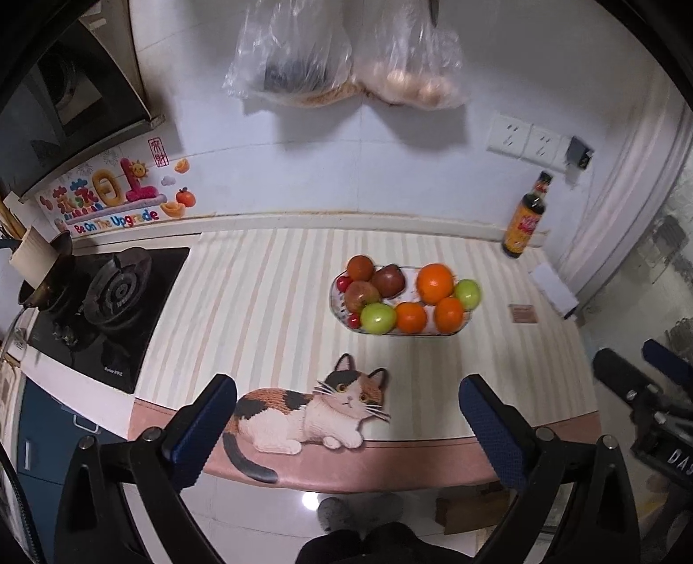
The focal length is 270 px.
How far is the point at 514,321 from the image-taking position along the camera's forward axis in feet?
1.651

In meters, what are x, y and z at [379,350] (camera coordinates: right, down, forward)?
(0.060, 0.121, 0.472)

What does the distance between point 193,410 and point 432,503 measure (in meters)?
1.242

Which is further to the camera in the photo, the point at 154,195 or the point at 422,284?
the point at 154,195

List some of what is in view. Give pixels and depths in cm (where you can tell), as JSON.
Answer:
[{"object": "cat-shaped mat", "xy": [309, 410], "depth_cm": 40.3}, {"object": "striped countertop", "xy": [256, 315], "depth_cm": 51.6}, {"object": "grey slipper", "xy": [344, 512], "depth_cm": 79.1}, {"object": "gas stove", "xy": [105, 306]}, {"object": "fruit plate", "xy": [341, 316], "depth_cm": 48.9}]

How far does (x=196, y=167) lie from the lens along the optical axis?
530 mm

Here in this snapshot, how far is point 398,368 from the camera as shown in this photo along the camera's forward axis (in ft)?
1.478

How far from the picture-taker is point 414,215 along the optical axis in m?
0.640

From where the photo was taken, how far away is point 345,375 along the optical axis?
1.450 ft

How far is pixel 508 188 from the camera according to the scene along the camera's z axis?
54.0 centimetres

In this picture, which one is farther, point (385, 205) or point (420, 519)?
point (420, 519)

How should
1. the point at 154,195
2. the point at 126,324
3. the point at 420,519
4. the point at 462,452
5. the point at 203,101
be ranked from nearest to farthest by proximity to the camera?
the point at 462,452 < the point at 203,101 < the point at 126,324 < the point at 154,195 < the point at 420,519

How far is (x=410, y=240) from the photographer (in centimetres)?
64.8

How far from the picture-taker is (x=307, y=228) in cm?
67.1

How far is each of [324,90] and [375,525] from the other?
1.374 meters

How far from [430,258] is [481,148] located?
28.4 cm

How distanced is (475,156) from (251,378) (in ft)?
2.058

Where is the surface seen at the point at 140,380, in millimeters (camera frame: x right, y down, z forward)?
(-425, 195, 410)
